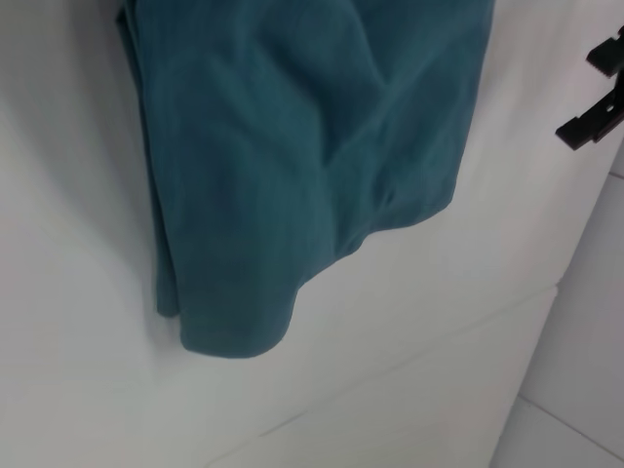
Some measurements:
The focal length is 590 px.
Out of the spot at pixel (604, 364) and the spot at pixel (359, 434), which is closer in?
The spot at pixel (359, 434).
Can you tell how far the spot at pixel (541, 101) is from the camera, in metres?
Approx. 0.581 meters.
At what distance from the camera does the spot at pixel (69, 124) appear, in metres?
Approx. 0.253 meters.
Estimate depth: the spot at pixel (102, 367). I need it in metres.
Approx. 0.319 meters.
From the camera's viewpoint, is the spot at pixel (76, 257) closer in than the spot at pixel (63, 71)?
No.
